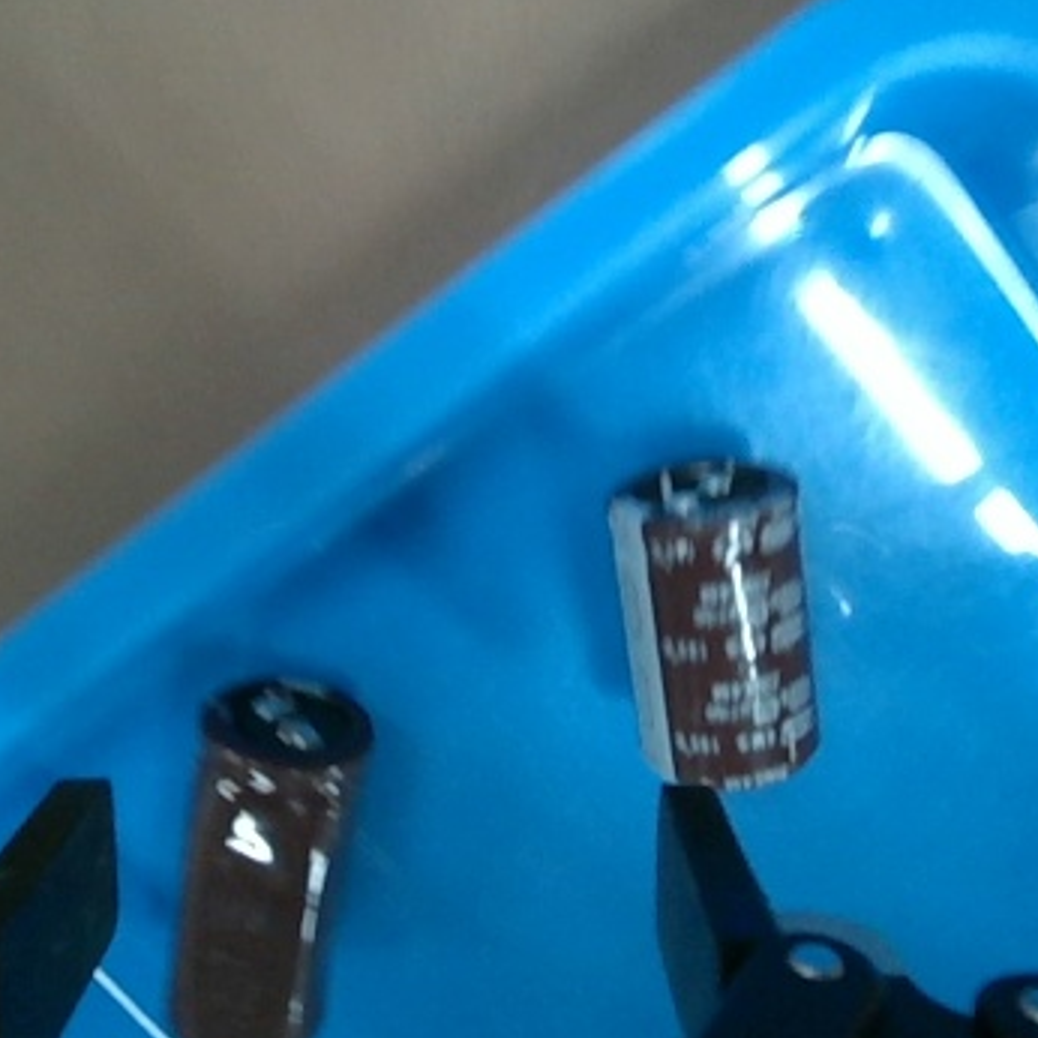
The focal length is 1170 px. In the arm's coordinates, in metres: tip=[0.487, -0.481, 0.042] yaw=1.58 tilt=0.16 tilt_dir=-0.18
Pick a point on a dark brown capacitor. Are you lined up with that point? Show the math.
Dark brown capacitor: at (283, 742)
Where the gripper would land: (408, 701)
Gap right in the image ≈ -0.019 m
Gap up in the image ≈ 0.002 m
Image right, in the arm's axes = (cos(yaw), sin(yaw)) = (cos(1.58), sin(1.58)) = (-0.009, 1.000)
Image up, in the arm's axes = (-sin(yaw), cos(yaw)) = (-1.000, -0.009)
Move = gap right × image right + gap up × image up = -0.019 × (-0.009, 1.000) + 0.002 × (-1.000, -0.009) = (-0.002, -0.019) m
New position = tip + move = (0.487, -0.481) + (-0.002, -0.019) = (0.485, -0.500) m
Distance to move = √((-0.002)² + (-0.019)²) = 0.019 m
Lined up (within 0.02 m)? 0.019 < 0.02, so yes
